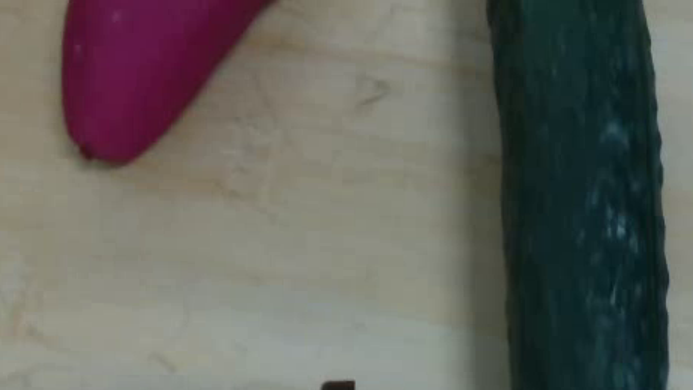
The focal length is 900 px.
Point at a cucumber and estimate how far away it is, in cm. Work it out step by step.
Position in the image: (564, 3)
Endpoints: (504, 247), (663, 237)
Size in the image = √((663 - 504)² + (247 - 237)²) = 159 px
Actual size ≈ 3.4 cm
Distance = focal length · actual size / size in the image = 900 · 3.4 / 159 = 19.2 cm
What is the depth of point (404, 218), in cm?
23.2
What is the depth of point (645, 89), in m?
0.20
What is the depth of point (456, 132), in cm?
23.8
